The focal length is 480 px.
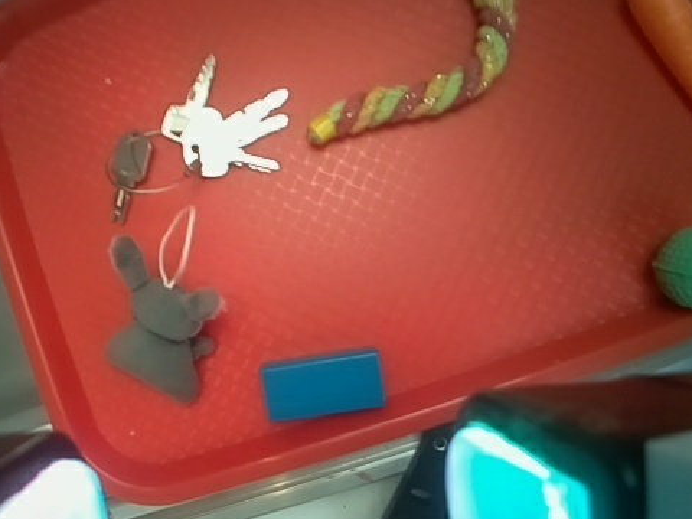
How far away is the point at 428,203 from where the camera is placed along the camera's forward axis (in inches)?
10.17

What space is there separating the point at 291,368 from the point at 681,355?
0.663ft

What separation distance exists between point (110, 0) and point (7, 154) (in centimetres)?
10.9

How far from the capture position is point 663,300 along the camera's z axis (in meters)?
0.258

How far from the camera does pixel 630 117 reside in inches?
10.41

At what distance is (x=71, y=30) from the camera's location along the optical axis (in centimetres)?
26.1

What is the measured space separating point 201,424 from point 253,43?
21.2cm

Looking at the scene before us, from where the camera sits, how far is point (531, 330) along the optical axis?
0.839 feet

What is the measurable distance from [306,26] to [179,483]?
25.6 cm

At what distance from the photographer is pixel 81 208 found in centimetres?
25.3

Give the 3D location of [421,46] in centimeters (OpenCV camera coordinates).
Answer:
(4.1, -11.3, 26.3)

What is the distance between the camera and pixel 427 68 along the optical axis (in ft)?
0.860

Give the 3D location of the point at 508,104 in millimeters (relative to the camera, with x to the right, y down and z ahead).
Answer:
(85, -81, 263)

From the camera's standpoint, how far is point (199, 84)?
0.258 meters

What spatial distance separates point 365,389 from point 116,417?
5.55 inches

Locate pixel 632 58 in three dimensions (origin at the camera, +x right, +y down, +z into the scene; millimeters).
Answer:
(154, -108, 267)

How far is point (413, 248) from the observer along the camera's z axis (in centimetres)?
25.7

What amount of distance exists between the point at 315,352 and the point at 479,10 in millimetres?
201
